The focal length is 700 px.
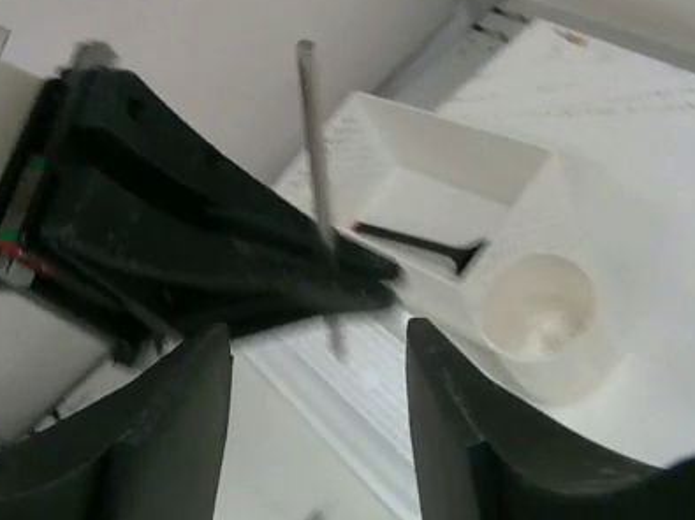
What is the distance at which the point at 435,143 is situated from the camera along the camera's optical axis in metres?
0.575

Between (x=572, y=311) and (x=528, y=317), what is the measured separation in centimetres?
3.5

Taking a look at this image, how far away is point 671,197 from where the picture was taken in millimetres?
519

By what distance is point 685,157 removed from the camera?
21.00 inches

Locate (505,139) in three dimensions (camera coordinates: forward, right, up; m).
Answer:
(0.515, 0.117, 0.090)

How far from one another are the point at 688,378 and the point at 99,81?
1.310 ft

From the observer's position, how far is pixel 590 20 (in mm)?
665

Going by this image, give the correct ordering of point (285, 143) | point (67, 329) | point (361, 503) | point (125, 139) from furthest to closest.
point (285, 143)
point (67, 329)
point (361, 503)
point (125, 139)

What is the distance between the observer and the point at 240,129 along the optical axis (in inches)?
29.41

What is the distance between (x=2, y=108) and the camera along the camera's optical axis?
0.192 meters

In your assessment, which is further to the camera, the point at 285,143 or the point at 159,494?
the point at 285,143

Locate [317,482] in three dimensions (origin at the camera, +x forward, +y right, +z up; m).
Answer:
(0.516, -0.022, -0.164)

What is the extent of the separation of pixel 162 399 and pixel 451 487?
0.042 meters

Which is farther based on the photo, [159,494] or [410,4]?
[410,4]

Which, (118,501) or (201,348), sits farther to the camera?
(201,348)

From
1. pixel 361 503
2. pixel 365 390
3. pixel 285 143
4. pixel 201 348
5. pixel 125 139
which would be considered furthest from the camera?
pixel 285 143

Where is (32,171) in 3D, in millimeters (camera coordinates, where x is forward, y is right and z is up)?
(192, -88, 25)

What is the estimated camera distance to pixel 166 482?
9.1 cm

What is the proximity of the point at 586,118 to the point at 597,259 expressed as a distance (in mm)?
145

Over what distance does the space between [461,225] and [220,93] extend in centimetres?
29.6

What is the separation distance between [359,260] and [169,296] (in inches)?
2.56

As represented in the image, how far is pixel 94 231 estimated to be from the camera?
0.616ft

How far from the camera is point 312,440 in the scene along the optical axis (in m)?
0.538
